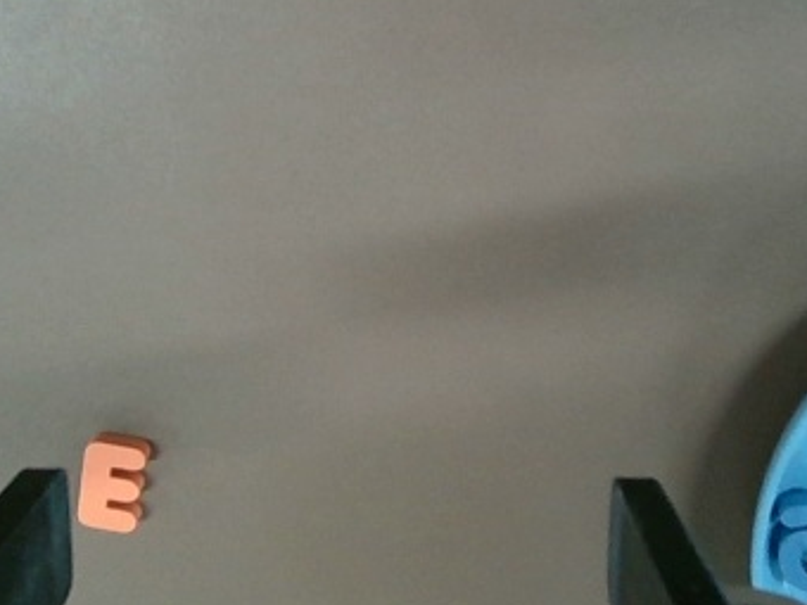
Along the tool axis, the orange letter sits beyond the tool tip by 13.9 cm.
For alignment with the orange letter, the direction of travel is left.
